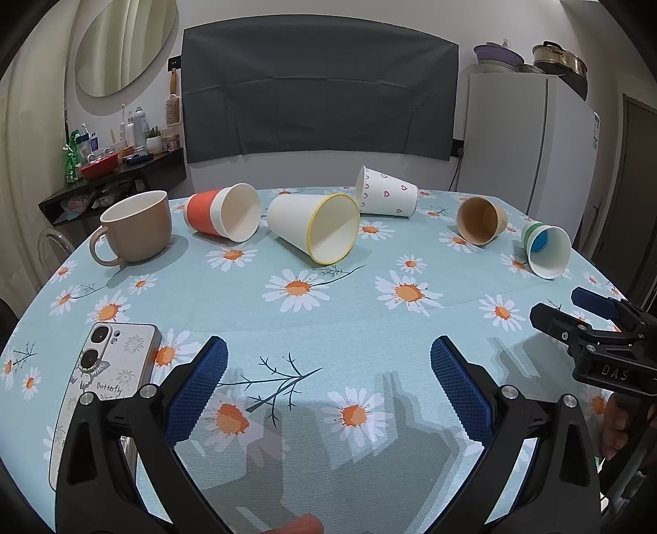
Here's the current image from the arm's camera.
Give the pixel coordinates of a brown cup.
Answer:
column 480, row 220
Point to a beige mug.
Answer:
column 137, row 226
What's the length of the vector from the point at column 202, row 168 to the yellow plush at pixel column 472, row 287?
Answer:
no yellow plush visible
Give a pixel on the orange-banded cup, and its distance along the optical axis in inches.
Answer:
column 223, row 216, 11 in
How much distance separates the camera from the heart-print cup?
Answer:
14 in
